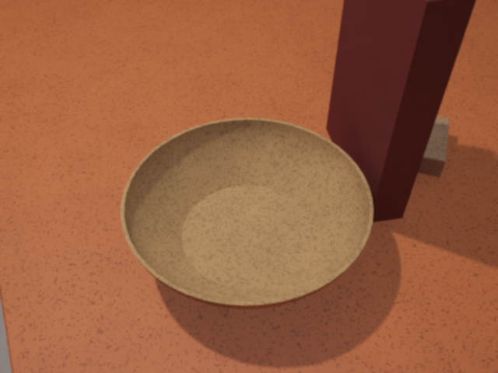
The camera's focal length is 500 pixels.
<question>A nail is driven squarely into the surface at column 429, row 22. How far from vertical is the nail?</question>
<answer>about 90°</answer>
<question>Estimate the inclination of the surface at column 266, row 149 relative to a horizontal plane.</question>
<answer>about 48°</answer>
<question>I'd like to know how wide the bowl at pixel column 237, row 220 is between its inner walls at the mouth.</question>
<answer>about 20cm</answer>
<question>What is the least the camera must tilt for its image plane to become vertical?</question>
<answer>about 46°</answer>
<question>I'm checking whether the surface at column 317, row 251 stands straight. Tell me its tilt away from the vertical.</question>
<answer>about 54°</answer>
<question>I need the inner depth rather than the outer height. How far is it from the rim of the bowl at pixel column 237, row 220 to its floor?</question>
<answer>about 5cm</answer>
